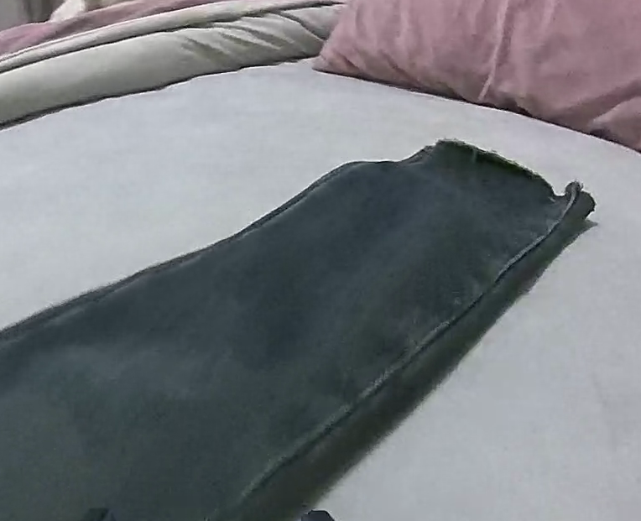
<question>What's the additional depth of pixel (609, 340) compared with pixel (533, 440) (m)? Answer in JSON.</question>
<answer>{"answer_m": 0.060}</answer>
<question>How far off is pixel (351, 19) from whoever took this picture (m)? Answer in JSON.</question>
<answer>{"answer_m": 0.818}</answer>
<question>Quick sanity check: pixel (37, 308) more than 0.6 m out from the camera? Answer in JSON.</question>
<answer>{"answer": false}</answer>
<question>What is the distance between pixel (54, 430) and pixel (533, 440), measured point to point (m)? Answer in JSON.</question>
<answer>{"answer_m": 0.189}</answer>
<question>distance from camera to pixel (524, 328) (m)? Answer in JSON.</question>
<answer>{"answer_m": 0.296}</answer>
